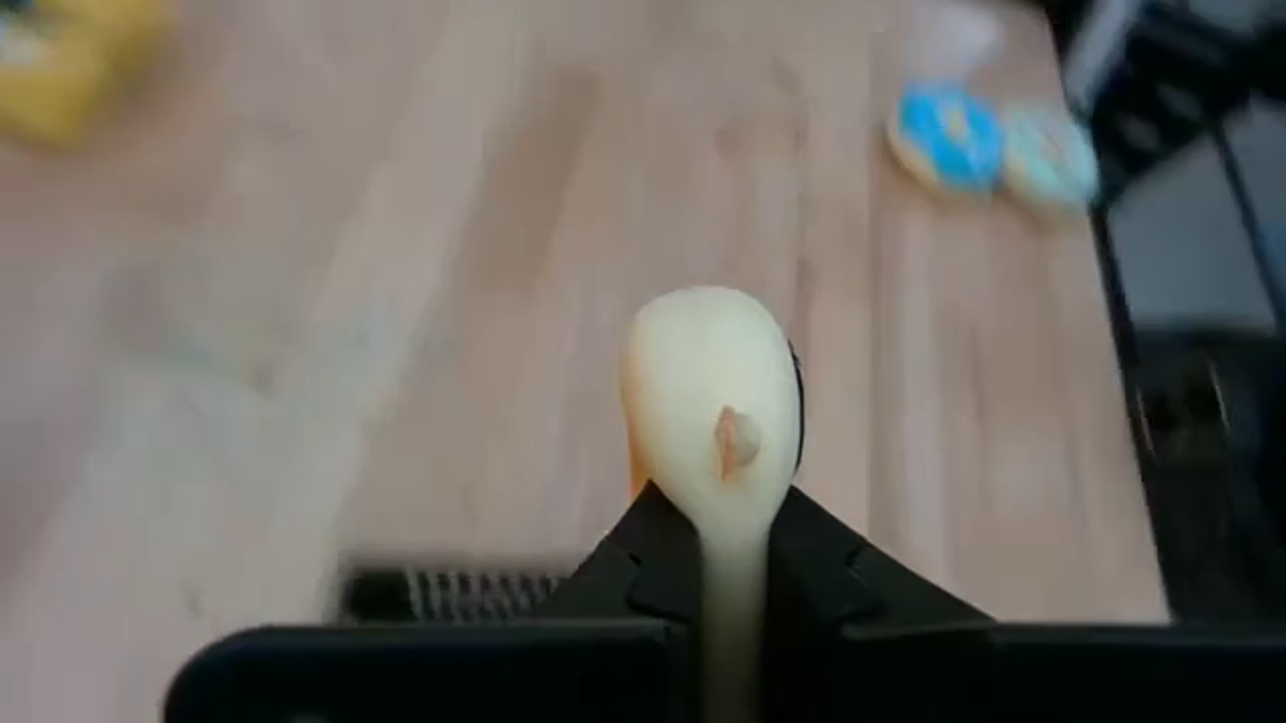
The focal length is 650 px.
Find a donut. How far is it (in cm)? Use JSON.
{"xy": [945, 127], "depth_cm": 43.0}
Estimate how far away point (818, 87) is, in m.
0.46
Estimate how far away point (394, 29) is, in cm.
37.2
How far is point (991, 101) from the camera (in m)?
0.52
